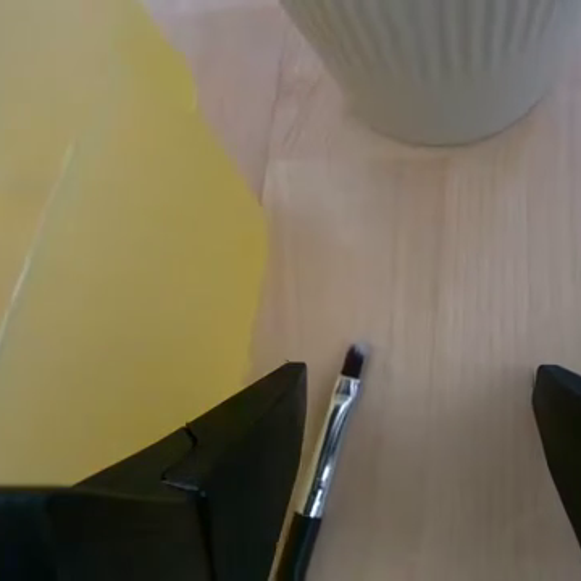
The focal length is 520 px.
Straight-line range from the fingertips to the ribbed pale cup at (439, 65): 6.5 centimeters.
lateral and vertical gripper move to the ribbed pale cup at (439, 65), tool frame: Right: 0.3 centimeters, up: 6.3 centimeters.
